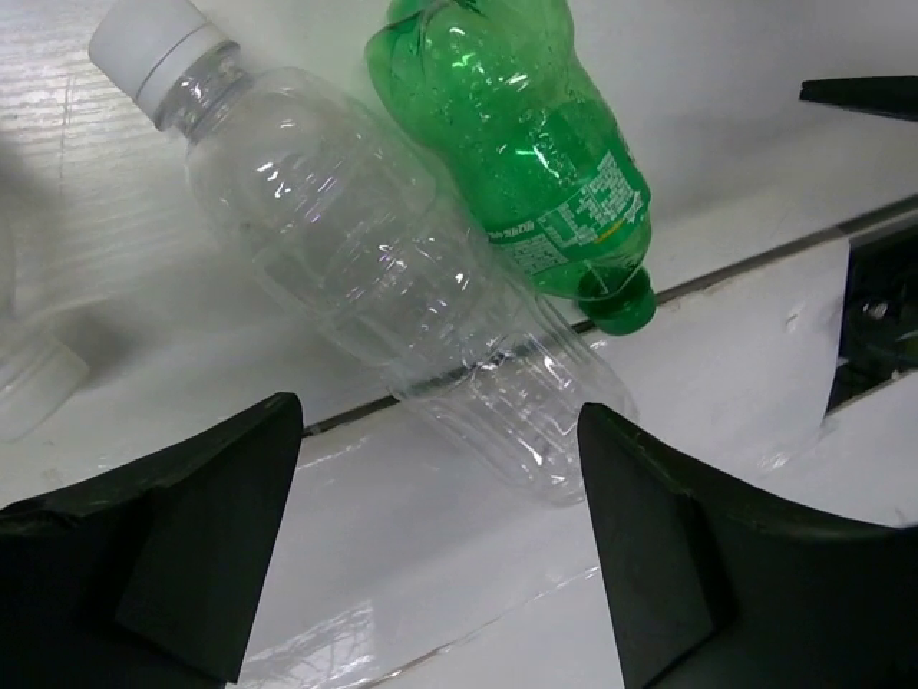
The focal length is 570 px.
right or left: to end up in the horizontal centre of the frame, which way does the small white cap at (148, 42) move? Answer: right
Left or right: which way does the green bottle at (482, 78) travel to reach the small white cap at (148, 42) in this shot? Answer: left
